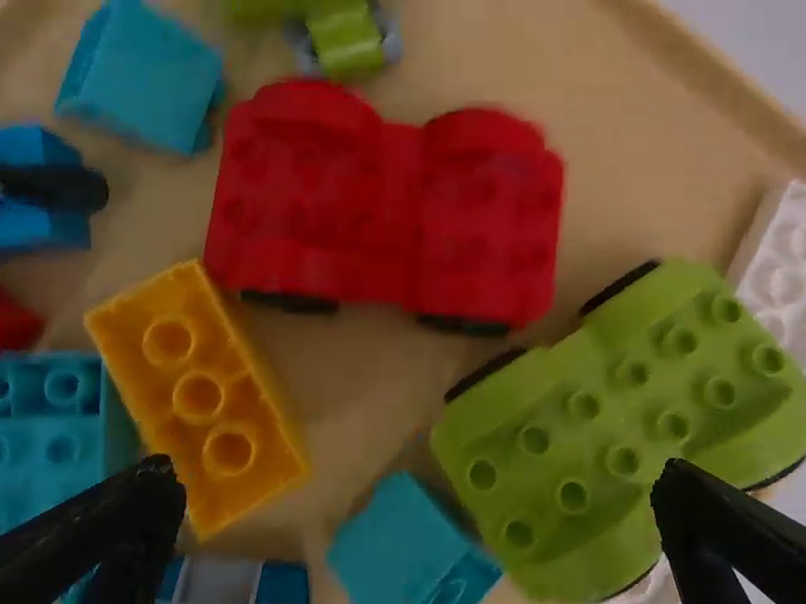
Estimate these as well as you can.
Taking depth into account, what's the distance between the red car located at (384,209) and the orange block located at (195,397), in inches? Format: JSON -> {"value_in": 2.7}
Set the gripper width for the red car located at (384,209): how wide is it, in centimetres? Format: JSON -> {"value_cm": 5.1}
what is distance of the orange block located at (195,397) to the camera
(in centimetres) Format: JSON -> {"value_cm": 12.7}
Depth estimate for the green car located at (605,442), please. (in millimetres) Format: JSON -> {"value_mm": 123}
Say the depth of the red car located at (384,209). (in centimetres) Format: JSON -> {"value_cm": 13.1}
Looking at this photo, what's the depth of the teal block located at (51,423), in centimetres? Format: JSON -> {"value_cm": 12.3}
